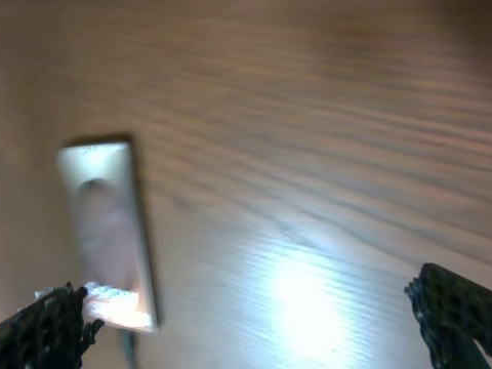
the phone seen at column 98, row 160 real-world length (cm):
16.7
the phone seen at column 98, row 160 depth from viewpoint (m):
0.268
